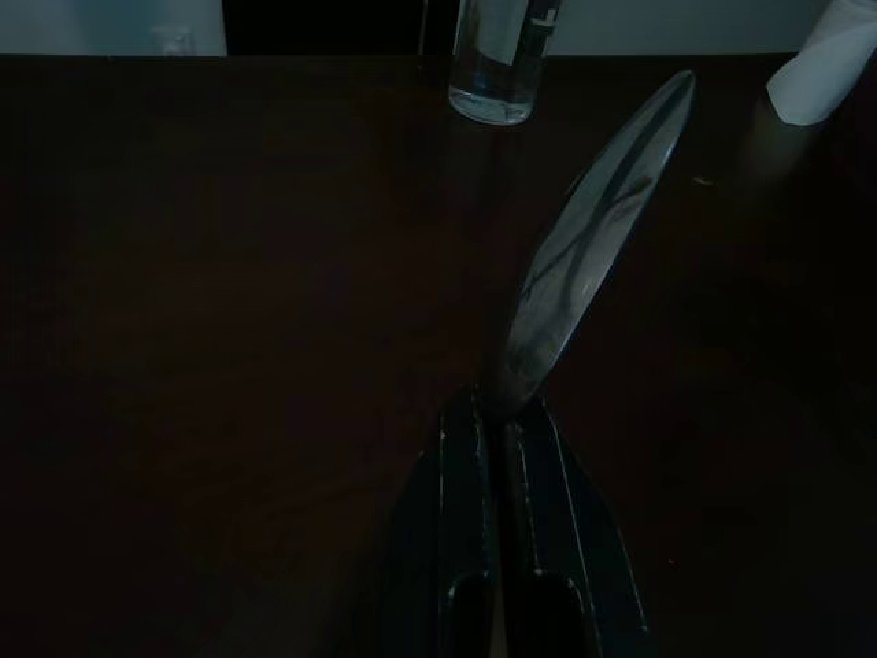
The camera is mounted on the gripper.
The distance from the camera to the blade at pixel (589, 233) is 7.9 centimetres.
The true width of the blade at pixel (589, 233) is 1.0 centimetres.
